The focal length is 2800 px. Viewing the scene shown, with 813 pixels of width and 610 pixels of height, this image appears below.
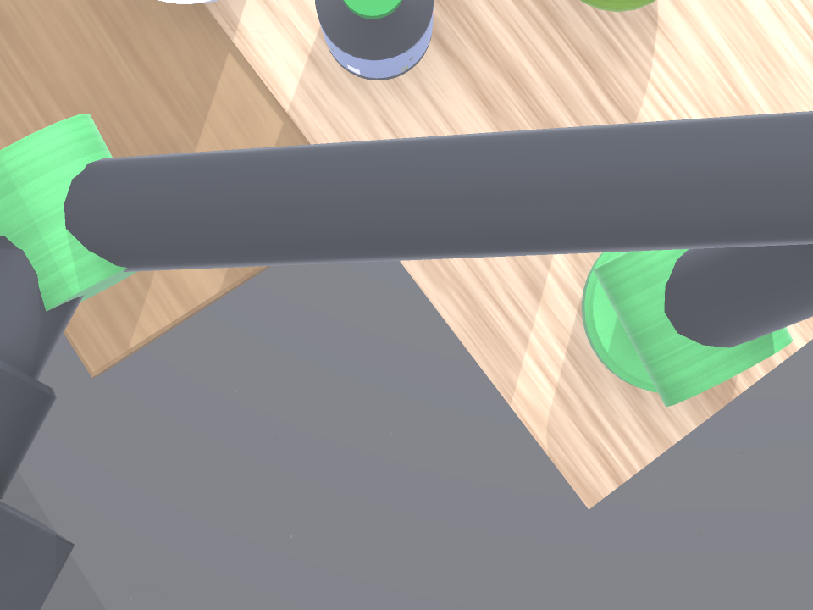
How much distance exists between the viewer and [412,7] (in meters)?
1.297

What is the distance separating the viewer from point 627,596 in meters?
2.312

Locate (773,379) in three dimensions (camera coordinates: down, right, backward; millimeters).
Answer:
(61, 303, -2313)

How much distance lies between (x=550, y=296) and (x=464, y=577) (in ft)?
2.962

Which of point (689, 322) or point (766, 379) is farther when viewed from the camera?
point (766, 379)

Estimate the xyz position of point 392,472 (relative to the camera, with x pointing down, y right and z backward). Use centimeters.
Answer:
(13.8, -1.2, -231.4)

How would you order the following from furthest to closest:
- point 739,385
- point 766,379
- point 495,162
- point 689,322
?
point 766,379
point 739,385
point 689,322
point 495,162

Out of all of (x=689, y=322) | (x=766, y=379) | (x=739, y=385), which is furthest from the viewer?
(x=766, y=379)

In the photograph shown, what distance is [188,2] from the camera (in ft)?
4.376

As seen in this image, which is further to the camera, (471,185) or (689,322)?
(689,322)

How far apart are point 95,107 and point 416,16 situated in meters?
0.220

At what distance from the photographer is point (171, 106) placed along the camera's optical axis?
4.740 feet

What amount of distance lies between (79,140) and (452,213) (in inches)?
7.99

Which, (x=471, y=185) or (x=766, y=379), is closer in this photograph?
(x=471, y=185)

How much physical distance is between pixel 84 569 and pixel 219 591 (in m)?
0.113

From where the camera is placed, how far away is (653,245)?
3.636 ft

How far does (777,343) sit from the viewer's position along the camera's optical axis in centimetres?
127.4

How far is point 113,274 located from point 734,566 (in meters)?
1.167

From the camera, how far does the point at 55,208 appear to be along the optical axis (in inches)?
48.74

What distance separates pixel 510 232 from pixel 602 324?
0.933ft

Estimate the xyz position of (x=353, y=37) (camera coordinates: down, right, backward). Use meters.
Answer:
(-0.124, -0.025, -1.304)

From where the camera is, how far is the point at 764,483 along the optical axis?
7.587 ft

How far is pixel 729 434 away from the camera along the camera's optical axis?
7.589ft
